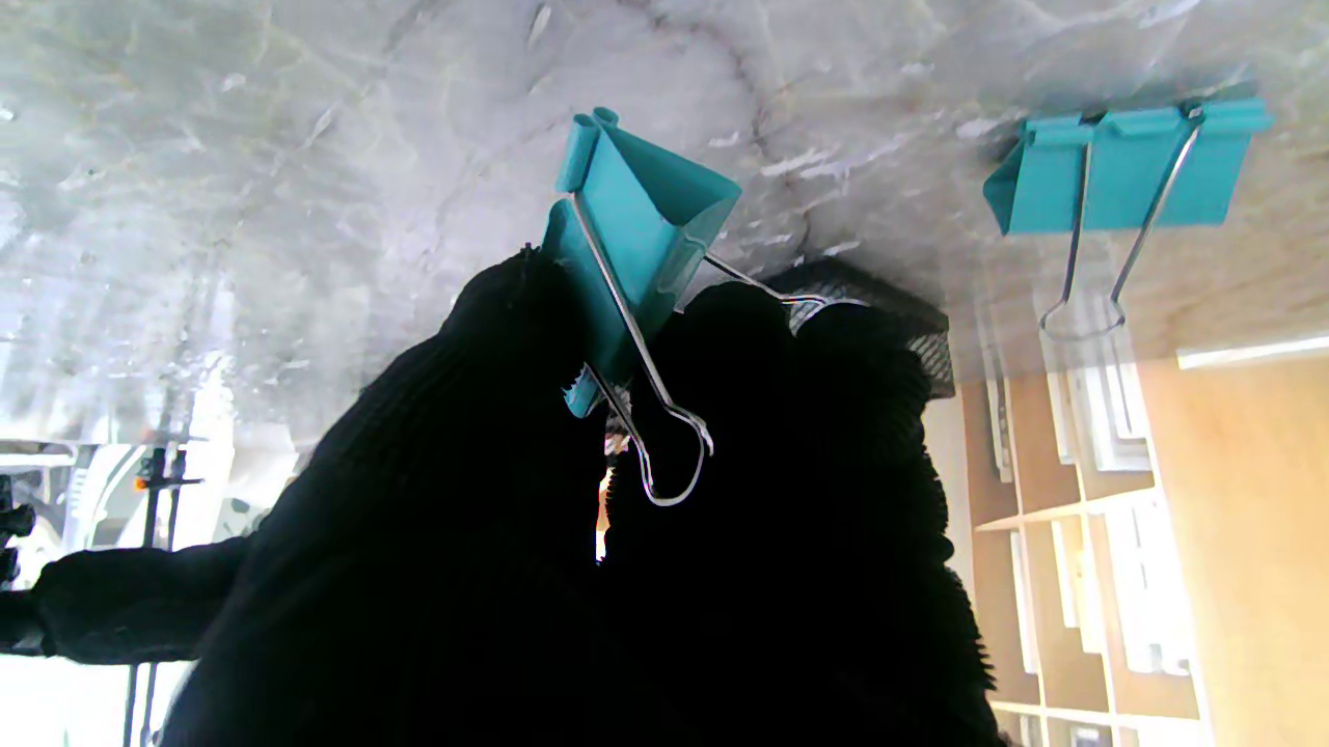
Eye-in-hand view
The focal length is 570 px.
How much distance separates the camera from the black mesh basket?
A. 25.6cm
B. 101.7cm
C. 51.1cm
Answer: A
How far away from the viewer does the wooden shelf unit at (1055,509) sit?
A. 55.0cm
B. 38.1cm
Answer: B
